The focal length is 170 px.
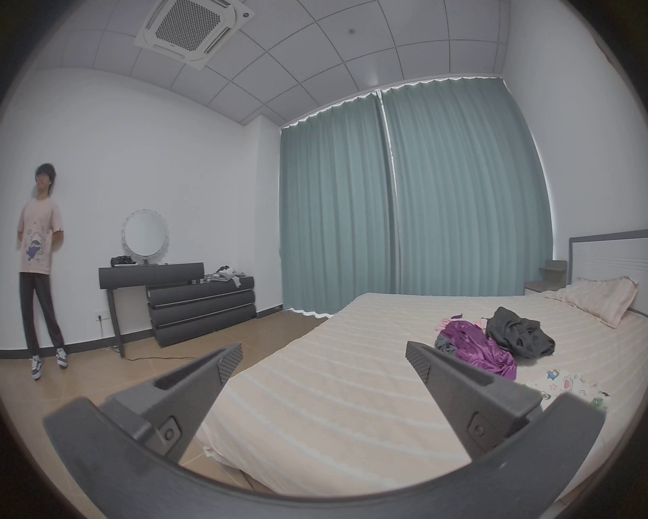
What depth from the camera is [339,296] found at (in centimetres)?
205.6

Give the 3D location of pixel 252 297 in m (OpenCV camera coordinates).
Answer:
(-0.886, 0.478, 2.081)

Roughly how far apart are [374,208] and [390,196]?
0.22m

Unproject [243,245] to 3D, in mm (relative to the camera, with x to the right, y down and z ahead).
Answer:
(-1046, -188, 2175)

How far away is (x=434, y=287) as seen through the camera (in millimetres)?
1546

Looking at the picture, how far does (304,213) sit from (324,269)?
0.80m

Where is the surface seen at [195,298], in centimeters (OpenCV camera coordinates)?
(-127.8, 38.4, 148.9)

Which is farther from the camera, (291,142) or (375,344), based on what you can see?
(291,142)

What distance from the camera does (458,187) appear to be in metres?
1.38

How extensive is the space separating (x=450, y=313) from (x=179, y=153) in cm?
294.9

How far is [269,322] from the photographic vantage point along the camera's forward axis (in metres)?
2.01

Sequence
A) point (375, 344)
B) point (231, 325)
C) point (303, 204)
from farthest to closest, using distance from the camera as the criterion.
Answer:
point (303, 204), point (231, 325), point (375, 344)

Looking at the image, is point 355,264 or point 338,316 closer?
point 338,316

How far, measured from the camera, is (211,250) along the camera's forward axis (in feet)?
6.33

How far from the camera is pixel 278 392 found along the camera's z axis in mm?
394

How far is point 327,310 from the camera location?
213.7cm

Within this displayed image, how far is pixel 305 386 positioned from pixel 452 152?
221.2 cm

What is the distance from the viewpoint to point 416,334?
0.69 m

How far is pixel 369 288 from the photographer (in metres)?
1.87

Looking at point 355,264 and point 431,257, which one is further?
point 355,264

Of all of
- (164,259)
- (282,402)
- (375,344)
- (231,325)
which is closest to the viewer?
(282,402)

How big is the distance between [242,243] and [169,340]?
55.86 inches

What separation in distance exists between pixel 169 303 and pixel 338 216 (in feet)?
6.54
